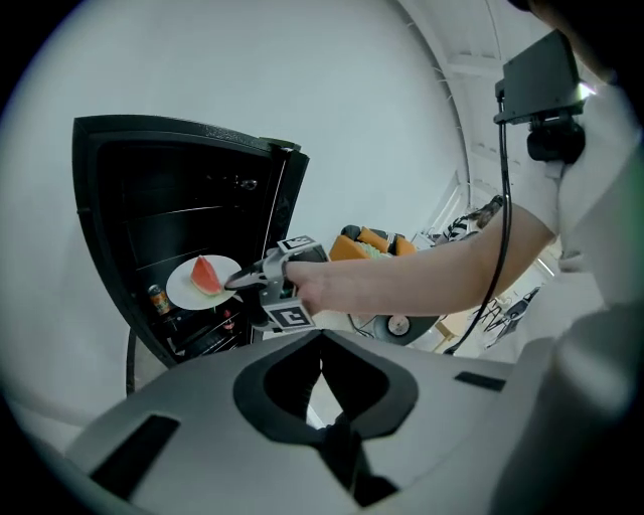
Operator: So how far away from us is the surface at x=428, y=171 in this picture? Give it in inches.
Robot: Approx. 73.0 in
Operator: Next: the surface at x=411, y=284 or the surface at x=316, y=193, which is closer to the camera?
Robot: The surface at x=411, y=284
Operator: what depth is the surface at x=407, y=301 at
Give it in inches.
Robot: Approx. 7.0 in
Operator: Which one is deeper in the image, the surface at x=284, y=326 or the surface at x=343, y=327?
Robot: The surface at x=343, y=327
